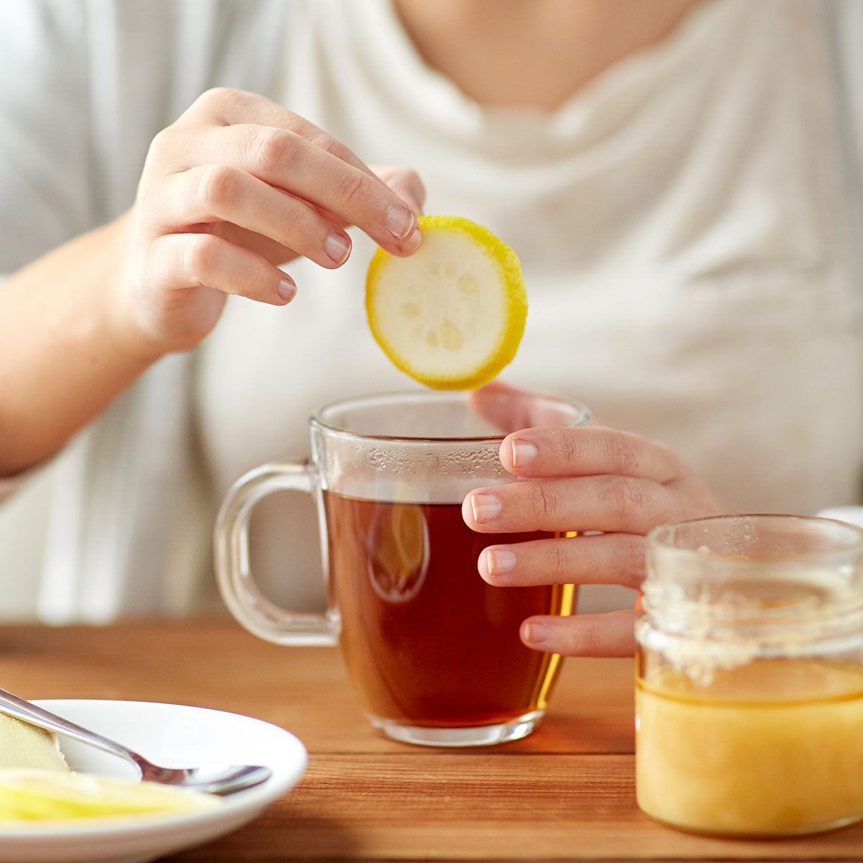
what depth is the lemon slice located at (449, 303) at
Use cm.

51.0 centimeters

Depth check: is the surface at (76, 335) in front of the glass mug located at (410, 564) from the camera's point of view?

No

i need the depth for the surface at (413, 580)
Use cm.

49.2 centimeters

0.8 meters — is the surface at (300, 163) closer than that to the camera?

Yes

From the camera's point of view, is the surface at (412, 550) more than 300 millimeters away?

Yes

